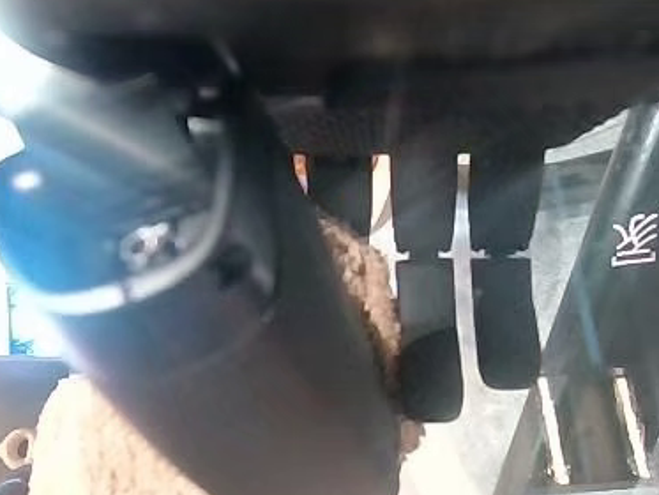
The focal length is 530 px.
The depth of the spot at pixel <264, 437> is 7.6 cm.
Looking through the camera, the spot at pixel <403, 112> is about 7.0 cm away.
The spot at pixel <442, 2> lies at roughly 5.2 cm from the camera.
